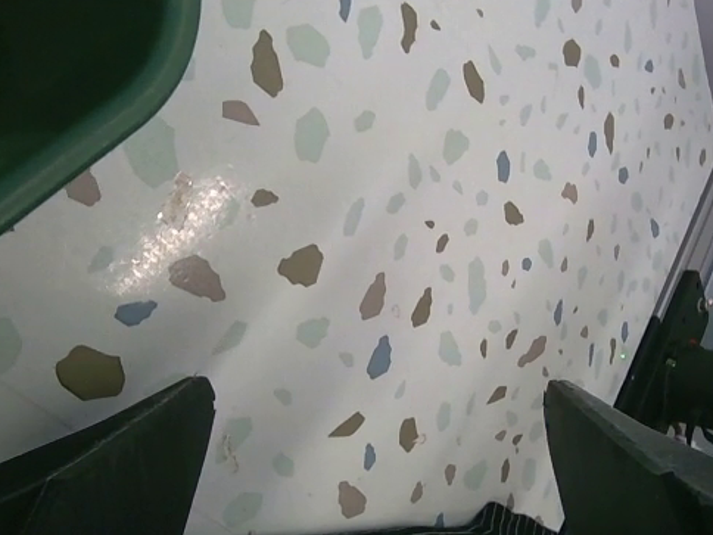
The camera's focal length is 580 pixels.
Input: pixel [469, 311] or pixel [324, 58] nearer to camera
Output: Pixel [324, 58]
Input: Tell me if pixel [150, 354] is nearer to the camera than 0.4 m.
Output: Yes
Input: Distance from camera: which is greater, pixel [467, 212] or pixel [8, 484]?
Output: Pixel [467, 212]
